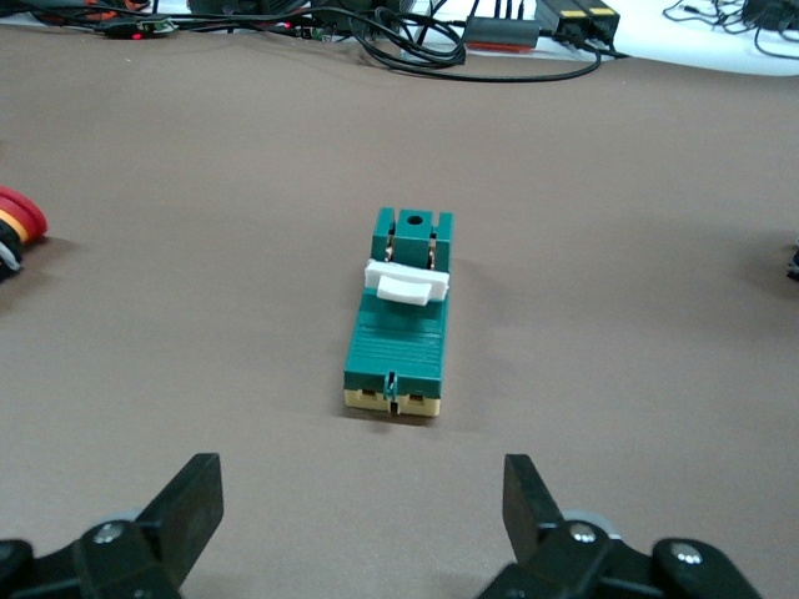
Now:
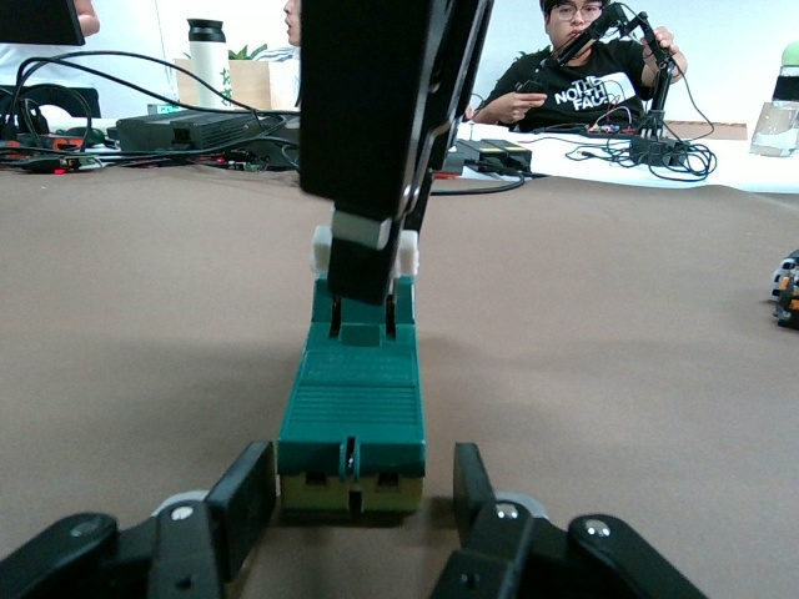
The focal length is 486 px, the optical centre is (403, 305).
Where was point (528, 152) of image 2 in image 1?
[615, 16]
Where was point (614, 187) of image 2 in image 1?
[699, 74]
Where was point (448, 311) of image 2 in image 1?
[488, 238]
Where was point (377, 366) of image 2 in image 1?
[417, 313]
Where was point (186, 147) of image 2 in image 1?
[253, 8]
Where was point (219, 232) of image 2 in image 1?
[291, 130]
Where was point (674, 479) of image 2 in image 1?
[626, 413]
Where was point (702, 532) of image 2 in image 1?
[629, 453]
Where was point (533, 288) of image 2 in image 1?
[570, 217]
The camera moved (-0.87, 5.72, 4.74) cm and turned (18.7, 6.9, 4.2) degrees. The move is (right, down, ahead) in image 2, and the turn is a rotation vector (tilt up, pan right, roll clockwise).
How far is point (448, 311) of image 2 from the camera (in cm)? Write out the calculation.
In image 1: (488, 238)
Lens distortion: small
Without the rotation = (488, 238) rotated by (-18.7, -6.9, -4.2) degrees = (429, 394)
Disparity in y = 394 − 311 = 83 px
Pixels from centre = 394 − 305 = 89 px
Depth = (focal length × move down − pixels from centre × move ahead) ÷ disparity = (486 × 5.72 − 89 × 4.74) ÷ 83 = (2779.92 − 421.86) ÷ 83 = 2358.06 ÷ 83 = 28.4 cm
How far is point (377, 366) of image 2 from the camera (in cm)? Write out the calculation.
In image 1: (417, 313)
Lens distortion: small
Without the rotation = (417, 313) rotated by (-18.7, -6.9, -4.2) degrees = (364, 480)
Disparity in y = 480 − 366 = 114 px
Pixels from centre = 480 − 305 = 175 px
Depth = (focal length × move down − pixels from centre × move ahead) ÷ disparity = (486 × 5.72 − 175 × 4.74) ÷ 114 = (2779.92 − 829.5) ÷ 114 = 1950.42 ÷ 114 = 17.1 cm
